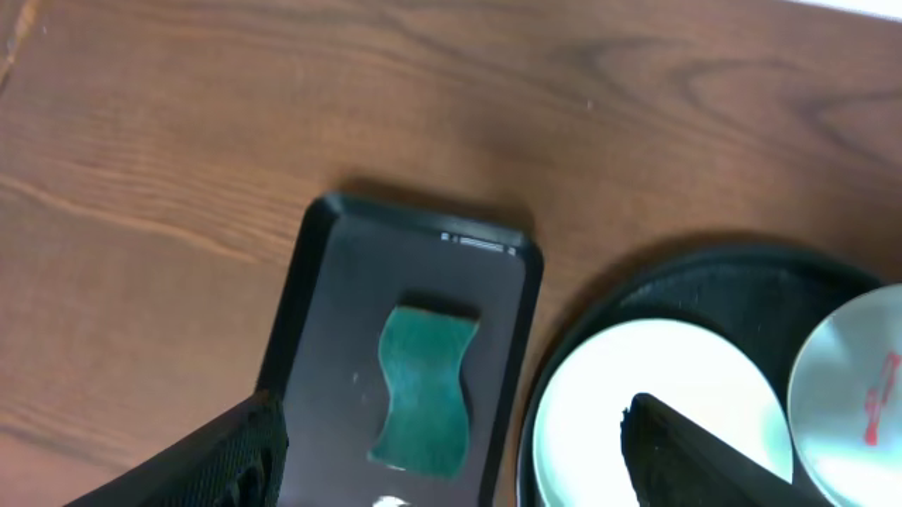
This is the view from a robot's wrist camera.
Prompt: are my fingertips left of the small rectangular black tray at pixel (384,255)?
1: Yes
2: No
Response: 2

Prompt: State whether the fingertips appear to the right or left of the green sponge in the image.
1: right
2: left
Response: 1

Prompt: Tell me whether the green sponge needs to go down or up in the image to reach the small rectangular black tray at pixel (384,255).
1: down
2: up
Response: 2

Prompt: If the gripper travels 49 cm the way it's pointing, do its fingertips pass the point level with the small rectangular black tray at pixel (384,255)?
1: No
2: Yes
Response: 2

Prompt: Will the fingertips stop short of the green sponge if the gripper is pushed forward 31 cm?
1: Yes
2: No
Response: 2

